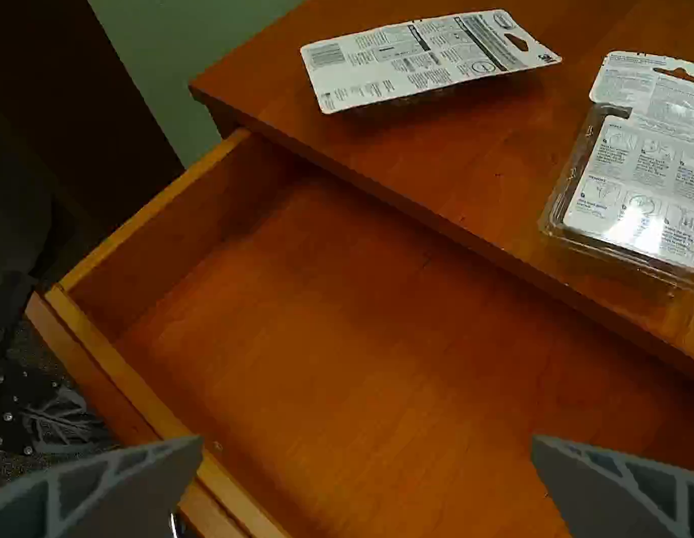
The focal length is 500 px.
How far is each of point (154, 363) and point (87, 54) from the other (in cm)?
50.7

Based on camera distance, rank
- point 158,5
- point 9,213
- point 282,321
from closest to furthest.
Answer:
point 282,321 < point 158,5 < point 9,213

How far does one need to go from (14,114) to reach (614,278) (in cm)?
71.8

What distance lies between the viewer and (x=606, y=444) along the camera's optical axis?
0.298 m

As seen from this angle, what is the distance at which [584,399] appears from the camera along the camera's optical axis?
0.317 m

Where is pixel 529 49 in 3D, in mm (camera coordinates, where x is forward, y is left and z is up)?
(348, -131, 160)

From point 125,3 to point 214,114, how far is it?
40.0 centimetres

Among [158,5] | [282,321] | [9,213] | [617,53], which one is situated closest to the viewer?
[617,53]

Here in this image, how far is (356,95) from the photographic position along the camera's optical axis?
0.329 meters

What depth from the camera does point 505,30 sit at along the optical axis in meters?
0.373

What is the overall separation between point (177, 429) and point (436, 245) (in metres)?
0.249

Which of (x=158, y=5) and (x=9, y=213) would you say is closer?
(x=158, y=5)

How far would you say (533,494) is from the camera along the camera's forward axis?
0.289 meters

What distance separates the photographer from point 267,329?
0.394 metres

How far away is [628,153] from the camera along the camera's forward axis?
10.36 inches

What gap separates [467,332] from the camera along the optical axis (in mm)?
362

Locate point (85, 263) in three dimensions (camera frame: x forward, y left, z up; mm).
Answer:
(366, 198, 6)

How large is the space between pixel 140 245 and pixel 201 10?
1.866 feet

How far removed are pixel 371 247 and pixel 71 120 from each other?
0.530 m

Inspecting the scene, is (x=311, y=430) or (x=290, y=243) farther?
(x=290, y=243)

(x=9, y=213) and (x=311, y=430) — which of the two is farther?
(x=9, y=213)

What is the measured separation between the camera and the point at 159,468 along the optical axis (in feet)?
0.307

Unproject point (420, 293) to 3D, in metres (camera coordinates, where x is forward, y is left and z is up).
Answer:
(0.388, -0.058, -0.018)
